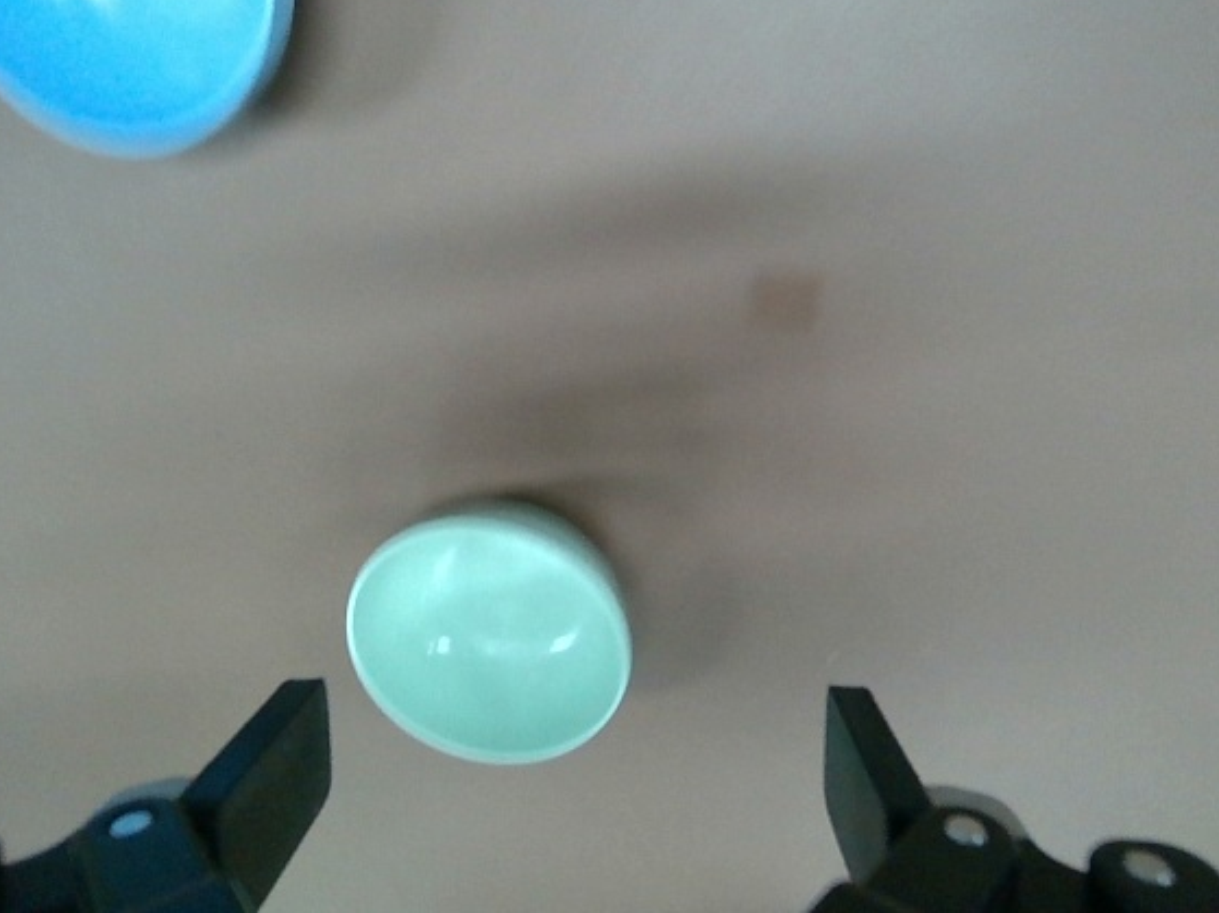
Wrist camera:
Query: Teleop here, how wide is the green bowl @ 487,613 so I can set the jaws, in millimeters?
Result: 117
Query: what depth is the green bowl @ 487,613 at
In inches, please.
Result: 16.4
